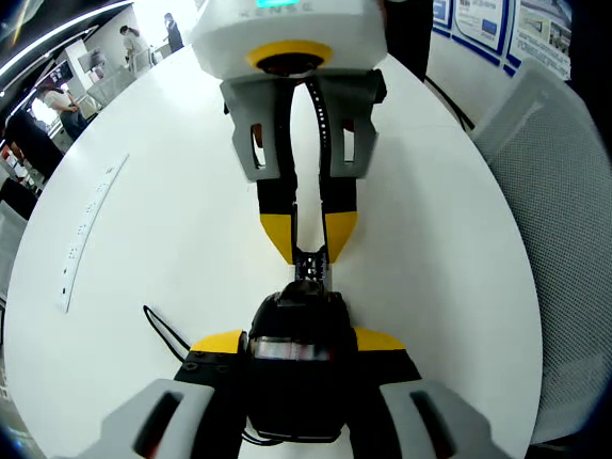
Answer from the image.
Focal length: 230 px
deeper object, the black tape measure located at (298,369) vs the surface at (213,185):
The surface at (213,185)
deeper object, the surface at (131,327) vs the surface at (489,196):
The surface at (489,196)
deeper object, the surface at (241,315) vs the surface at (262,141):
The surface at (241,315)
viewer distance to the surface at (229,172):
242 millimetres
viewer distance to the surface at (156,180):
253 millimetres
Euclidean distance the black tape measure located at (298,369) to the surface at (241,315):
102 millimetres
